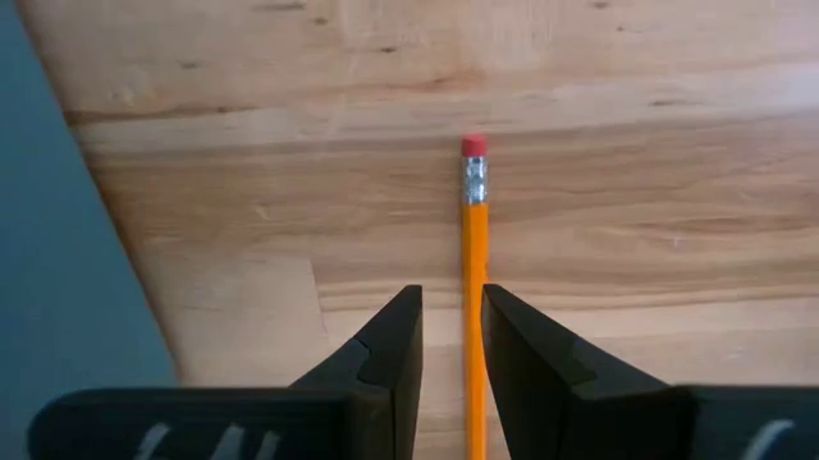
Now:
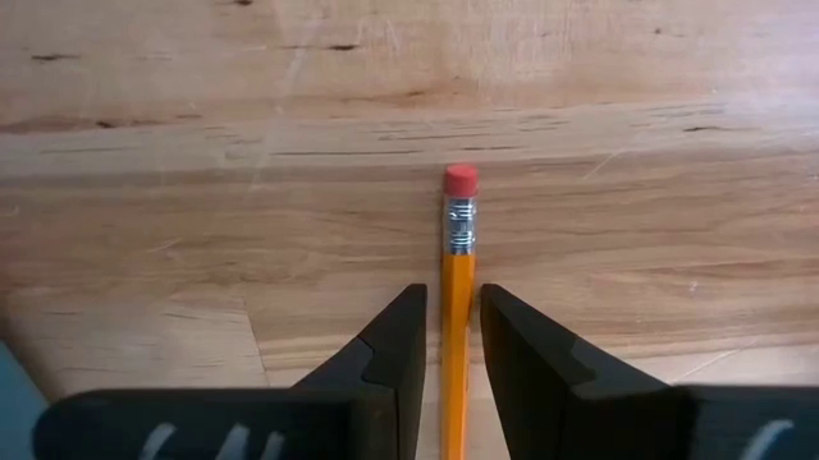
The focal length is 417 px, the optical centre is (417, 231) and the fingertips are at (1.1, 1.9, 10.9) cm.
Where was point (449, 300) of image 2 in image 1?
[469, 247]
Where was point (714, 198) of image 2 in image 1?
[683, 161]
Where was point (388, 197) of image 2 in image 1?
[420, 162]
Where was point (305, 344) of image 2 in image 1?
[354, 287]
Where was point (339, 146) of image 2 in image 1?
[385, 122]
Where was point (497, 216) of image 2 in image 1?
[504, 177]
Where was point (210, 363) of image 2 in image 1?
[278, 304]
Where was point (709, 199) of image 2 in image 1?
[679, 163]
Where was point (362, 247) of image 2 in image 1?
[401, 203]
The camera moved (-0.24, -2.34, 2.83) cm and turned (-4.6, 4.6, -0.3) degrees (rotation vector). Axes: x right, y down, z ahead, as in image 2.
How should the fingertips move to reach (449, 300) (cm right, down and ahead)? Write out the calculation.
In image 1: (469, 247)
Lens distortion: small
Without the rotation = (469, 247) rotated by (4.6, -4.6, 0.3) degrees = (435, 214)
Disparity in y = 214 - 300 = -86 px
Pixels from centre = 214 - 231 = -17 px
Depth = (focal length * move down - pixels from centre * move ahead) / disparity = (417 * (-2.34) - (-17) * 2.83) / (-86) = (-975.78 - (-48.11)) / (-86) = -927.67 / (-86) = 10.8 cm
Right of the camera = (x - centre x) * depth / focal length = (449 - 417) * 10.8 / 417 = 0.8 cm
Down from the camera = (y - centre y) * depth / focal length = (300 - 231) * 10.8 / 417 = 1.8 cm
Offset = (right, down, depth) - fingertips = (0.8, 1.8, 10.8) - (1.1, 1.9, 10.9) = (-0.3, -0.1, -0.1) cm
Is that point where the fingertips would close? yes
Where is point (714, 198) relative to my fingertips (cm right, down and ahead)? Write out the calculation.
In image 1: (683, 161)
Lens distortion: small
Without the rotation = (683, 161) rotated by (4.6, -4.6, 0.3) degrees = (642, 131)
Disparity in x = 642 - 714 = -72 px
Pixels from centre = 642 - 417 = 225 px
Depth = (focal length * move right - pixels from centre * move ahead) / disparity = (417 * (-0.24) - 225 * 2.83) / (-72) = (-100.08 - 636.75) / (-72) = -736.83 / (-72) = 10.2 cm
Right of the camera = (x - centre x) * depth / focal length = (714 - 417) * 10.2 / 417 = 7.3 cm
Down from the camera = (y - centre y) * depth / focal length = (198 - 231) * 10.2 / 417 = -0.8 cm
Offset = (right, down, depth) - fingertips = (7.3, -0.8, 10.2) - (1.1, 1.9, 10.9) = (6.2, -2.7, -0.7) cm
Is that point where the fingertips would close? no
